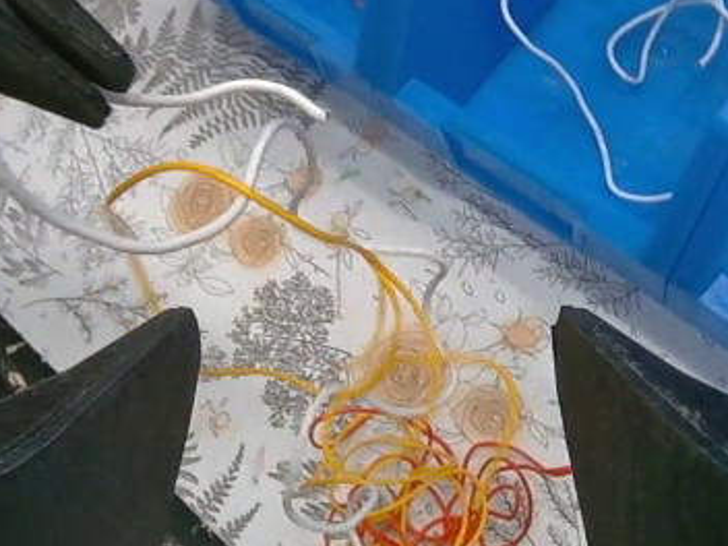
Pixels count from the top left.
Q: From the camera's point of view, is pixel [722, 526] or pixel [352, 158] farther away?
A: pixel [352, 158]
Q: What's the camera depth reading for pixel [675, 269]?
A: 29.1 cm
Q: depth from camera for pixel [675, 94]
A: 37.6 cm
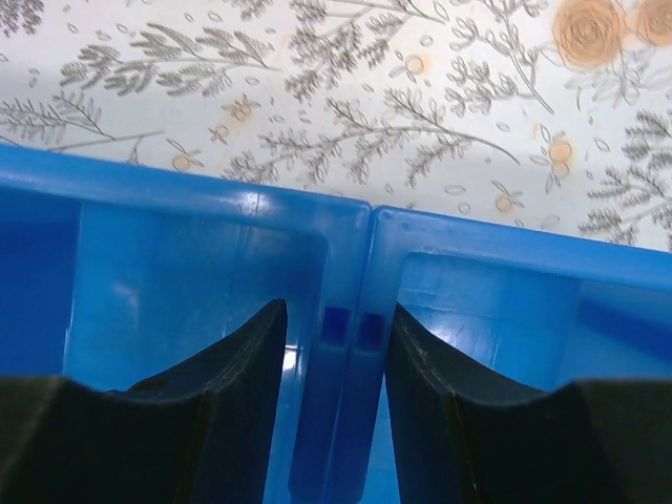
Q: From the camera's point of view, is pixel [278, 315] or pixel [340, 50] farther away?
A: pixel [340, 50]
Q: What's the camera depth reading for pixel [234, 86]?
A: 21.5 cm
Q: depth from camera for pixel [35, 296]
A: 20.1 cm
